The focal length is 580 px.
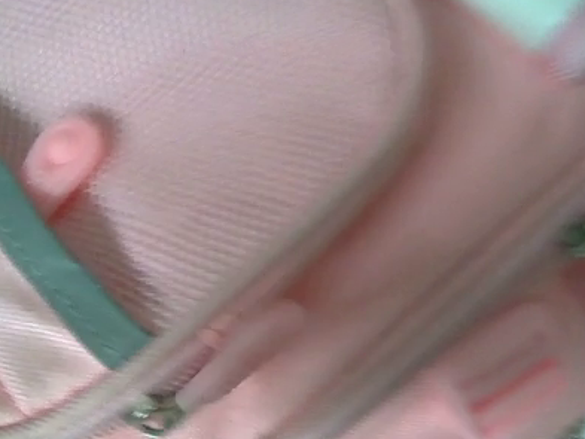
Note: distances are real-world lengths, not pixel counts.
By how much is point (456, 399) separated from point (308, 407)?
3.2 centimetres

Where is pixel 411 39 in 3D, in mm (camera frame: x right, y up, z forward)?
(27, 40, 130)

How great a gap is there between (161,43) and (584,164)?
0.101m

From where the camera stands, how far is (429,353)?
12.0 centimetres

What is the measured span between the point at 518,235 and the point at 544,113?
0.088 ft

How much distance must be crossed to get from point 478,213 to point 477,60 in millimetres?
35

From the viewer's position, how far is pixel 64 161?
14.2 cm

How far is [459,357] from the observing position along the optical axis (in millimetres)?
121

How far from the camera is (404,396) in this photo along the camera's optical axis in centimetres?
12.2

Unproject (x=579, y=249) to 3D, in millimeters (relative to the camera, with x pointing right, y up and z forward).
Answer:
(63, -6, 122)

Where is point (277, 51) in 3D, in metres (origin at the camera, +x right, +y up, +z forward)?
(-0.003, 0.038, 0.136)

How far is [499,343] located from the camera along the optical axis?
4.78 inches

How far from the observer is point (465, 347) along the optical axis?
12.1 centimetres

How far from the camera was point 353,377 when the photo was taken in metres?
0.122

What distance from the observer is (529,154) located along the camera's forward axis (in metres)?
0.120

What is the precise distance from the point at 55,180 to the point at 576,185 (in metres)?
0.118

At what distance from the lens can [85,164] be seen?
0.141 meters
